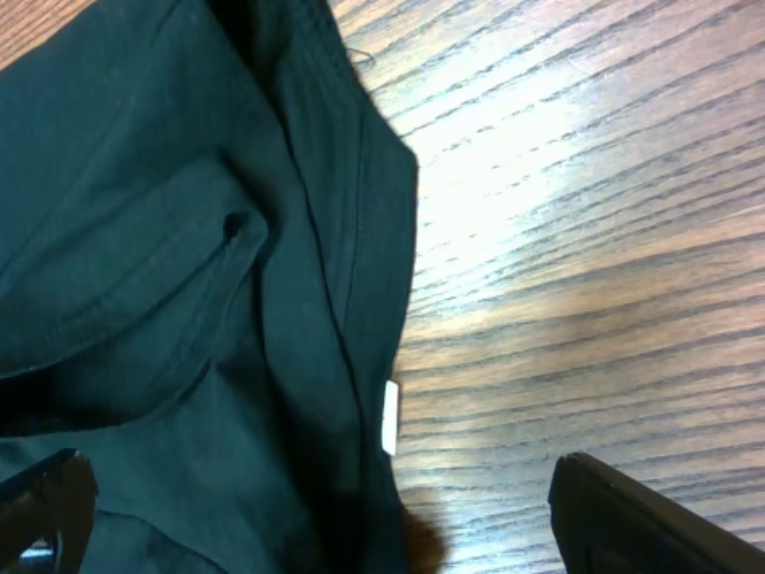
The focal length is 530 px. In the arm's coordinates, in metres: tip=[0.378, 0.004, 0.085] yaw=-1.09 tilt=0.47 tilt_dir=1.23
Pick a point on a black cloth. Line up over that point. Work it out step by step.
Black cloth: pixel (112, 252)
Spot straight below the gripper: (410, 363)
Gap right in the picture ≈ -0.113 m
Gap up in the picture ≈ 0.039 m
Picture right, in the arm's axes = (cos(yaw), sin(yaw)) = (cos(-1.09), sin(-1.09)) = (0.462, -0.887)
Picture up, in the arm's axes = (-sin(yaw), cos(yaw)) = (0.887, 0.462)
Move = gap right × picture right + gap up × picture up = -0.113 × (0.462, -0.887) + 0.039 × (0.887, 0.462) = (-0.018, 0.118) m
New position = tip + move = (0.378, 0.004) + (-0.018, 0.118) = (0.360, 0.122) m
Distance to move = √((-0.018)² + 0.118²) = 0.119 m
Lined up before the move (within 0.02 m)? 0.119 ≥ 0.02, so no
